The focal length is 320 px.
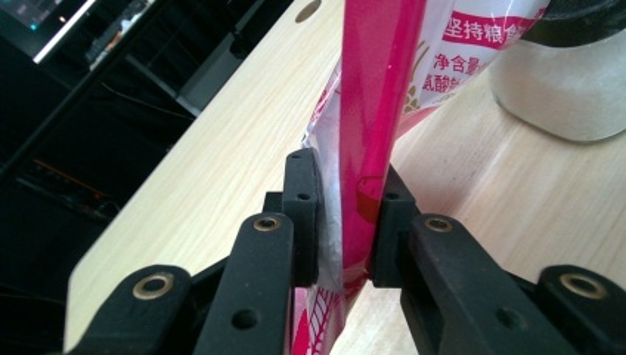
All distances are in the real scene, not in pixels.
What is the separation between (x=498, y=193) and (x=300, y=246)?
14.1cm

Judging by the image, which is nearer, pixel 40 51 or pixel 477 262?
pixel 477 262

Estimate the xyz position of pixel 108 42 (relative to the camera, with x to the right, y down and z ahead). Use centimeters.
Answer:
(-84.5, -55.9, 131.4)

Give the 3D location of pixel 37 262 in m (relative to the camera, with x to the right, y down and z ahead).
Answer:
(-0.999, 0.308, 1.154)

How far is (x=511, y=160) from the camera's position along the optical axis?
7.12 inches

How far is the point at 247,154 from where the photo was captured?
0.364m

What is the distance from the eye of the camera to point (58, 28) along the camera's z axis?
1346 millimetres

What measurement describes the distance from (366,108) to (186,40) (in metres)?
2.110

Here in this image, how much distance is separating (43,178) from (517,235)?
190.6 cm

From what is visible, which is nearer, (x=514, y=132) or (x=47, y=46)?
(x=514, y=132)

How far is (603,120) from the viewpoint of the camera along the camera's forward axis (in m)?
0.145

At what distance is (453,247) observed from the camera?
0.067 metres

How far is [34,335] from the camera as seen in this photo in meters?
1.068

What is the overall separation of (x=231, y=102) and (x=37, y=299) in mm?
1168

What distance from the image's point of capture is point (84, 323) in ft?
1.255

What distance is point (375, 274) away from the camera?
87mm

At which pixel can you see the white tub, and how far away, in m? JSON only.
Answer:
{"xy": [569, 89], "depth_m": 0.139}

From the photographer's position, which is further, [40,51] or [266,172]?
[40,51]
